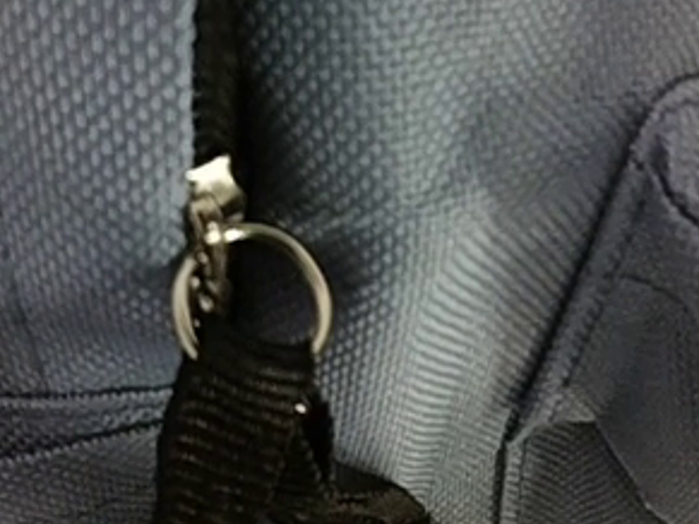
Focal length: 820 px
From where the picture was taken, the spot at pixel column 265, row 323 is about 70 millimeters away.
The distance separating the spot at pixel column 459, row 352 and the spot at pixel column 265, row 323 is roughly 21 millimeters.
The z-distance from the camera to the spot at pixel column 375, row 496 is 88 millimeters.
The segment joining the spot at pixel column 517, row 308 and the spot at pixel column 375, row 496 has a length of 27 millimeters.
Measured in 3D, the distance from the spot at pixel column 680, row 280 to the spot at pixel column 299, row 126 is 38 millimeters.
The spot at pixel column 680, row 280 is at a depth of 72 millimeters.
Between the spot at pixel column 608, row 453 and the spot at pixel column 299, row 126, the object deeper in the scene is the spot at pixel column 608, row 453.
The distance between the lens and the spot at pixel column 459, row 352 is 80 millimeters.
